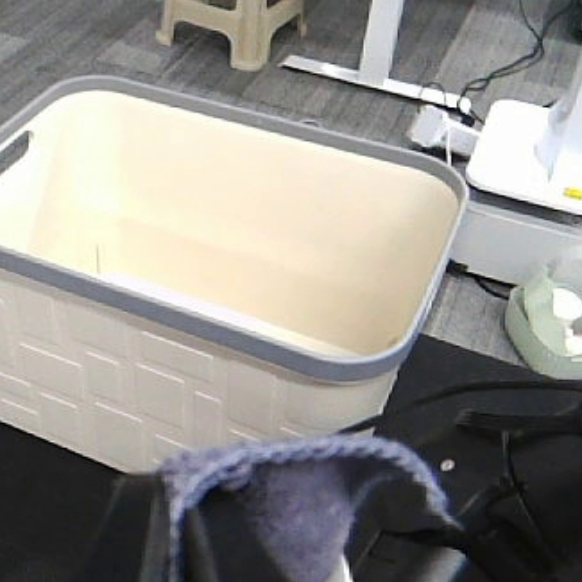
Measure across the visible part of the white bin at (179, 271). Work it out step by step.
True span ~ 31.4 cm
Opposite edges: (126, 470), (218, 104)
Span in pixels = sqrt((218 - 126)**2 + (470 - 104)**2) = 377 px
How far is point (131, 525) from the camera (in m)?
0.100
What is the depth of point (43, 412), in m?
0.706
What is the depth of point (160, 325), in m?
0.571
